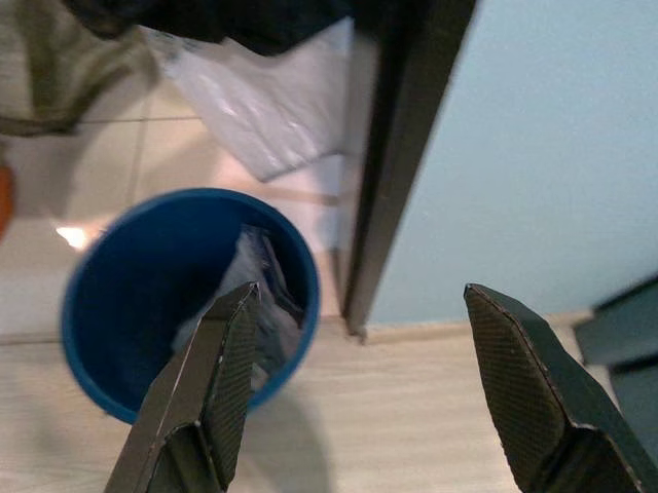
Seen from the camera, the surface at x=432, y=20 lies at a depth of 20.2 centimeters.
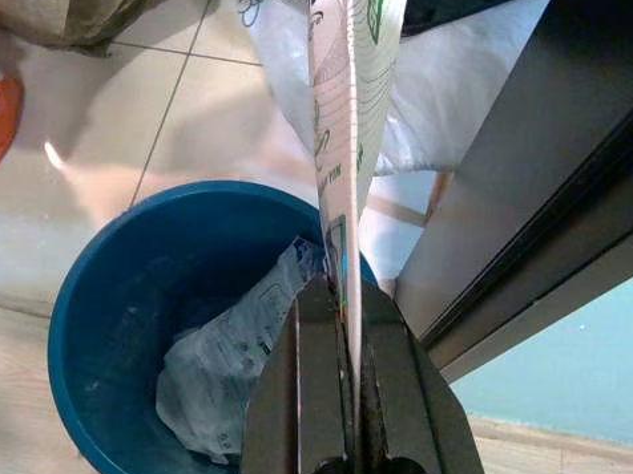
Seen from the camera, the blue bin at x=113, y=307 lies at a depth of 55.0 centimeters.
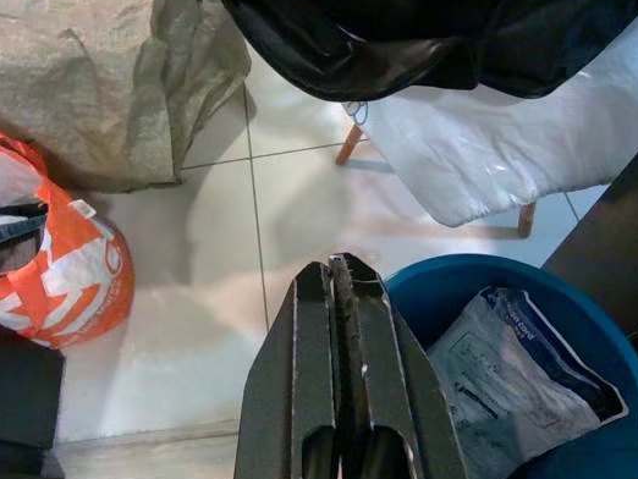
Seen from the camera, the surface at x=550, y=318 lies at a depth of 56.5 centimeters.
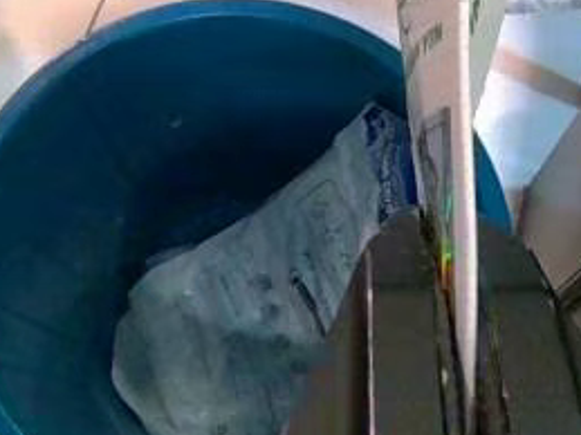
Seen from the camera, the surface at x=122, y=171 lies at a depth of 63.6 centimeters.
